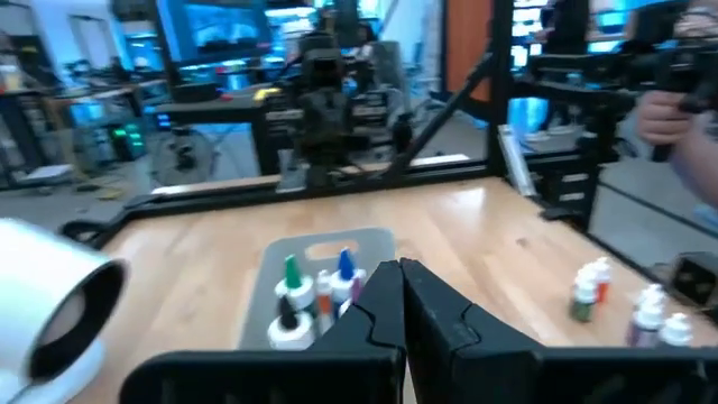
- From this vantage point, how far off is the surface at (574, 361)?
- 1.4 inches
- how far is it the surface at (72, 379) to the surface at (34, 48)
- 181.6 inches
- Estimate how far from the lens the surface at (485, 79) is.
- 28.2 inches
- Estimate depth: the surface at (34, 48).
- 137.5 inches
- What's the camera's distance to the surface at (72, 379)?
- 13.1 inches
